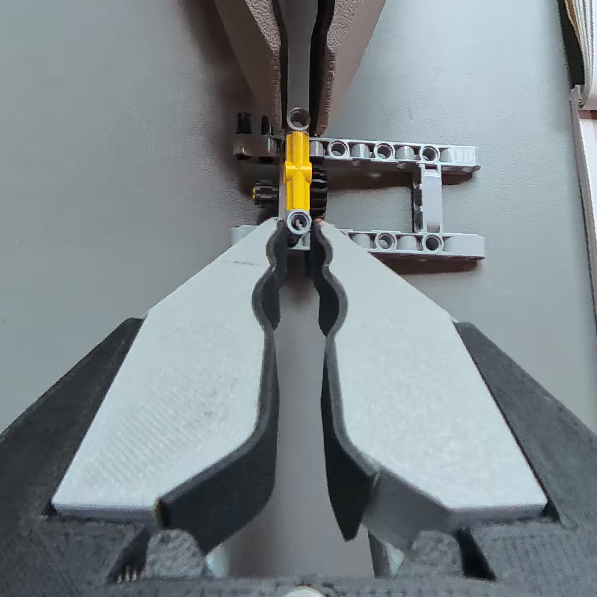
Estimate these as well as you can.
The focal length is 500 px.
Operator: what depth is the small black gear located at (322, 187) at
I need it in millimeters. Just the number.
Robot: 166
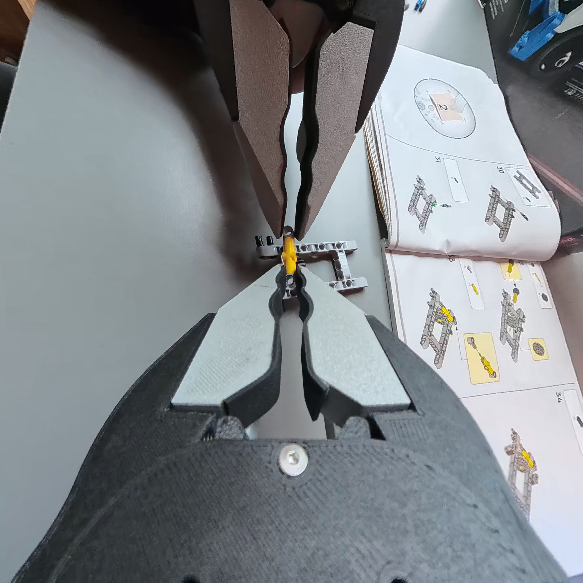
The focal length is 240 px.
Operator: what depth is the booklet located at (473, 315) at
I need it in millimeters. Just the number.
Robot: 222
